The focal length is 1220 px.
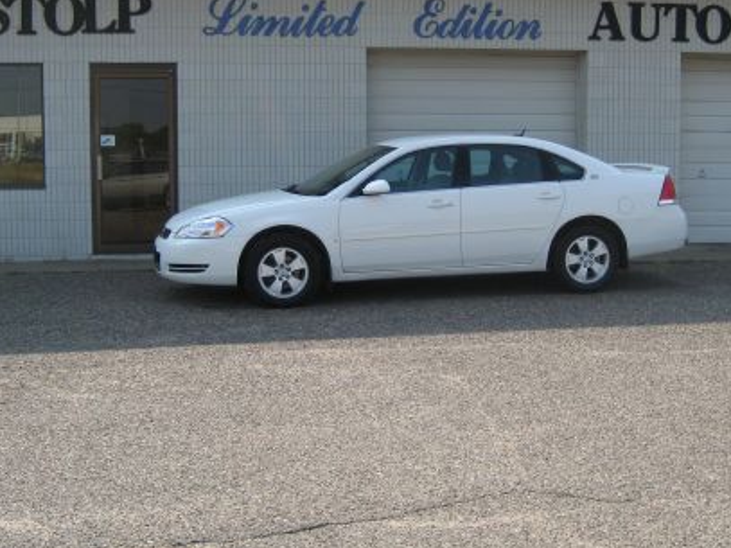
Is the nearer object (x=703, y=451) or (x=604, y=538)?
(x=604, y=538)

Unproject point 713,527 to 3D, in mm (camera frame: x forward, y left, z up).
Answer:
(5131, -1471, -1069)

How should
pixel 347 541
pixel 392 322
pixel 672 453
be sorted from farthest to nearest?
pixel 392 322 → pixel 672 453 → pixel 347 541

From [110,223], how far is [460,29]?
4603 millimetres

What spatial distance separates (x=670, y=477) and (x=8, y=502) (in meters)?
3.07

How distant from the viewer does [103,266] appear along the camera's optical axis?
43.9ft

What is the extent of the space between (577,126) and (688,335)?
5.80m

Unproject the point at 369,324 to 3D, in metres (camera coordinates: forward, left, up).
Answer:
(9.85, -0.03, -0.41)

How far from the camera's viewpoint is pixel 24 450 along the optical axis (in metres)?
6.31

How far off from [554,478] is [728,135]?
1021 cm

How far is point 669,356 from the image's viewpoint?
8.51 metres

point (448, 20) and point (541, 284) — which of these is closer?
point (541, 284)

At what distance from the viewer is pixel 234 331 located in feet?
31.5

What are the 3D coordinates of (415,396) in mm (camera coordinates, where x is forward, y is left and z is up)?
(7425, -307, -744)

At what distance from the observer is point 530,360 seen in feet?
27.7

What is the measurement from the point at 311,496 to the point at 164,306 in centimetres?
551

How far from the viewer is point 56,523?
206 inches

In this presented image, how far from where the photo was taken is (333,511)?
536 cm

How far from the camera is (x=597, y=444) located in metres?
6.34

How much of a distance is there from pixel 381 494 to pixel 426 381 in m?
2.28

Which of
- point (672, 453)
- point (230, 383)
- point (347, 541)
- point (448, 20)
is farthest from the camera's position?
point (448, 20)

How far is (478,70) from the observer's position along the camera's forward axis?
569 inches
